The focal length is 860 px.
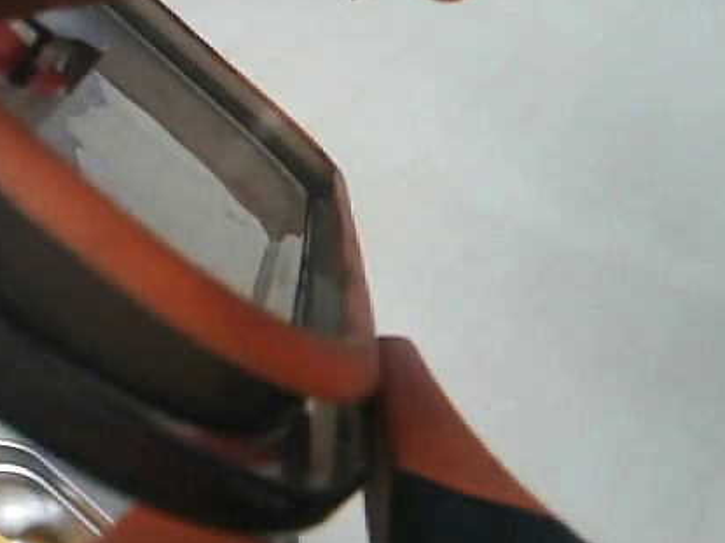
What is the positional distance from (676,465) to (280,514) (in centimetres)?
39.8

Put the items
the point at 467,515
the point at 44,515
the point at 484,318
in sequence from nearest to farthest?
1. the point at 467,515
2. the point at 44,515
3. the point at 484,318

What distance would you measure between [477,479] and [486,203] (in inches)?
19.01

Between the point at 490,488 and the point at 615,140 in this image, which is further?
the point at 615,140

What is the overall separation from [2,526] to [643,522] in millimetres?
281

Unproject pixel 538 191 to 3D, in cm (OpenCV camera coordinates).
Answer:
(11.5, -5.3, 56.6)

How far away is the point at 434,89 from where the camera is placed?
2.113 ft

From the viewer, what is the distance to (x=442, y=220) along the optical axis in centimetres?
54.6

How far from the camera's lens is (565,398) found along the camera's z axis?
45.9 centimetres

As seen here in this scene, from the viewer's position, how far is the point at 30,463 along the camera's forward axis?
36.1 cm

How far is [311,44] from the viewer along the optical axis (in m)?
0.683

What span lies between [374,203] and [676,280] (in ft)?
0.607

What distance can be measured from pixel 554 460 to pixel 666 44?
40.5cm

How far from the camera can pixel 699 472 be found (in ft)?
1.423

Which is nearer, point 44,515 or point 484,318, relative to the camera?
point 44,515

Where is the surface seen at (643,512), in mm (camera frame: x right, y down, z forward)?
(128, 109, 419)

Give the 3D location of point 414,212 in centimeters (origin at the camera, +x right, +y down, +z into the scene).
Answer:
(3.4, -3.8, 55.1)

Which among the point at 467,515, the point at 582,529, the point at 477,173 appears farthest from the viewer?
the point at 477,173

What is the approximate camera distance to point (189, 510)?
2.99 inches

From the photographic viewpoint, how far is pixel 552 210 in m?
0.555

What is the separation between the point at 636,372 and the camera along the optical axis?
0.472 m

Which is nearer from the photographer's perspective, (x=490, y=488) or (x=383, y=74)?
(x=490, y=488)

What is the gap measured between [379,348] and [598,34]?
653mm
